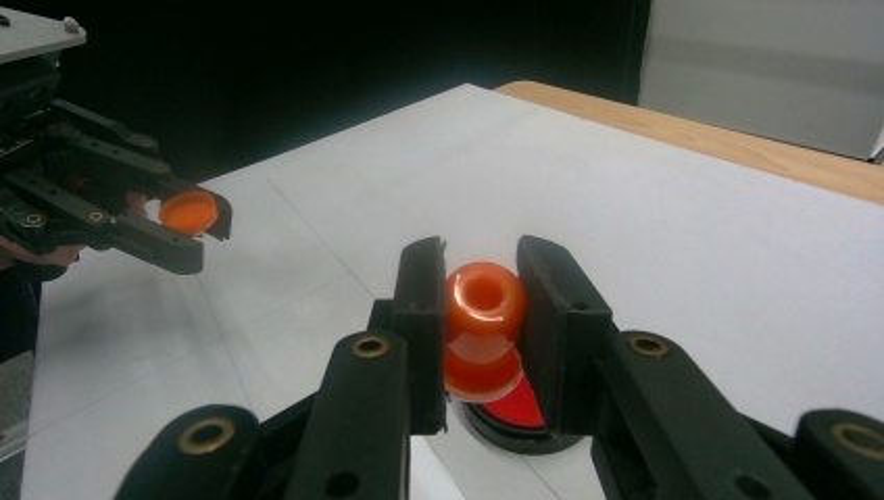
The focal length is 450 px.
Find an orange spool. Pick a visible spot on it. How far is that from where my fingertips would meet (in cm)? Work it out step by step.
Where the fingertips would meet: pixel (477, 276), depth ≈ 11.2 cm
Orange spool: pixel (486, 296), depth ≈ 9.5 cm
Forward = object depth - fingertip depth = 9.5 - 11.2 = -1.7 cm
Right of the fingertips ≈ 0.1 cm
Down from the fingertips ≈ 0.3 cm
Total distance = sqrt(forward^2 + right^2 + down^2) = sqrt((-1.7)^2 + 0.1^2 + 0.3^2) = 1.7 cm
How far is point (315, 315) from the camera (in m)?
0.290
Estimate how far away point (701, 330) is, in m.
0.239
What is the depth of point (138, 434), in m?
0.237
